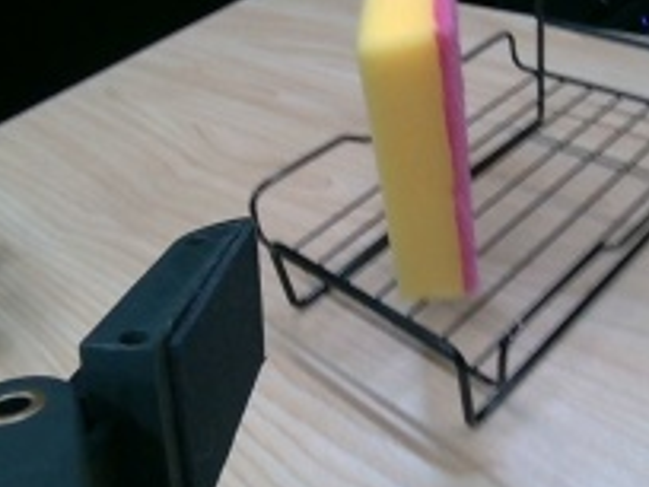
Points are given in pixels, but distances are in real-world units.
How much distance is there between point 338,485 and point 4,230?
0.953ft

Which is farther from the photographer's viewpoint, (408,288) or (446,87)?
(408,288)

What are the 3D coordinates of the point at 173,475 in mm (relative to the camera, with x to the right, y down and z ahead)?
(-15, 24, 74)

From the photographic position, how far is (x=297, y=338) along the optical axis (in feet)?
1.05

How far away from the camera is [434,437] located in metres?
0.26

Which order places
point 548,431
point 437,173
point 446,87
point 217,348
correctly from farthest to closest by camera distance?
point 548,431, point 437,173, point 446,87, point 217,348

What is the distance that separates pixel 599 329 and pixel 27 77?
32.58 inches

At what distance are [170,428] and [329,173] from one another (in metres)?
0.35

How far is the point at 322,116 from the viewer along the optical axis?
0.47 metres

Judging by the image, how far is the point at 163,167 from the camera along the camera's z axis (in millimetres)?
463

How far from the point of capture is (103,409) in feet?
0.24

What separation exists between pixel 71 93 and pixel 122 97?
5.1 centimetres

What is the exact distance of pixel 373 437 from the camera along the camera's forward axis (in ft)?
0.88

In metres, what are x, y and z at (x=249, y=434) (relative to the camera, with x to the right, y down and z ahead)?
(-0.029, 0.077, 0.285)

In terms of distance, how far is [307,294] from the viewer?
34.0 cm

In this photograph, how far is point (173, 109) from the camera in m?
0.52

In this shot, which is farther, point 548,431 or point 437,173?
point 548,431

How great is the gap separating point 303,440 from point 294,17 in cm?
43.7

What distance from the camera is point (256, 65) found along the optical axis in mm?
557

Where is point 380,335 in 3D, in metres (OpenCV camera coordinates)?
(0.026, 0.041, 0.309)

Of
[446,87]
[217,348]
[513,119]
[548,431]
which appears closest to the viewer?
[217,348]

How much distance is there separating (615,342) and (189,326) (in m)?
0.24

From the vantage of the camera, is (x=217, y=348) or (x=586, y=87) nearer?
(x=217, y=348)
